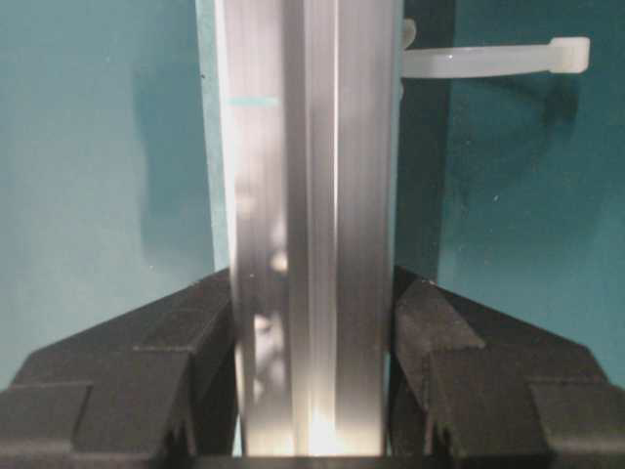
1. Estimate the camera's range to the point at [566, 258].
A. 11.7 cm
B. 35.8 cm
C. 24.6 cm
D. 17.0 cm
D
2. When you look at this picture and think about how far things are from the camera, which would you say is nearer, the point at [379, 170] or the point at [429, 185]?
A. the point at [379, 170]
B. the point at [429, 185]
A
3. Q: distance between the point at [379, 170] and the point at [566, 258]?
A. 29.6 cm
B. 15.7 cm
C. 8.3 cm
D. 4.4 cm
C
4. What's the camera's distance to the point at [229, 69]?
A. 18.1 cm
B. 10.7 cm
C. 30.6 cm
B
